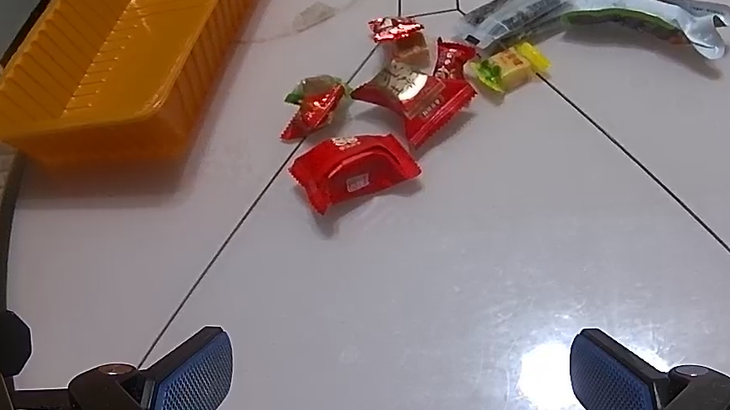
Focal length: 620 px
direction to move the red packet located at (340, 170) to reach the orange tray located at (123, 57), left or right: left
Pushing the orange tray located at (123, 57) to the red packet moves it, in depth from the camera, closer
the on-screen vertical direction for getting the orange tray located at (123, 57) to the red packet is down
